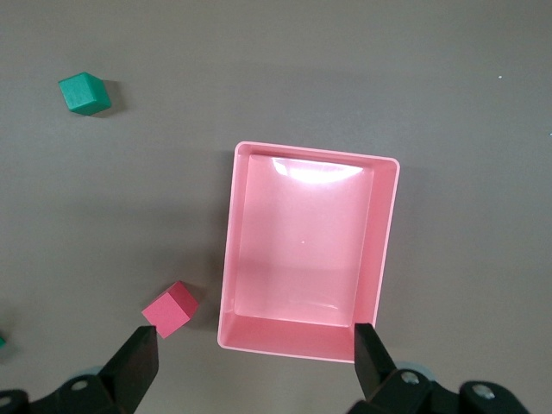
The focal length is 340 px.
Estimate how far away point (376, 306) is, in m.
0.503
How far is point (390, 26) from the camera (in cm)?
54.8
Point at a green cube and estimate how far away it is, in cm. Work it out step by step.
Location: (84, 94)
Edges: (77, 75), (93, 114)
Size in the image = sqrt((93 - 77)**2 + (114 - 75)**2) = 42 px
True size ~ 6.6 cm
Distance = focal length * true size / size in the image = 340 * 6.6 / 42 = 53.4 cm
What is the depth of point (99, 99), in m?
0.542
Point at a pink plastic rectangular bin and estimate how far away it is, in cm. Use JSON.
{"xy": [309, 220], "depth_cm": 58.9}
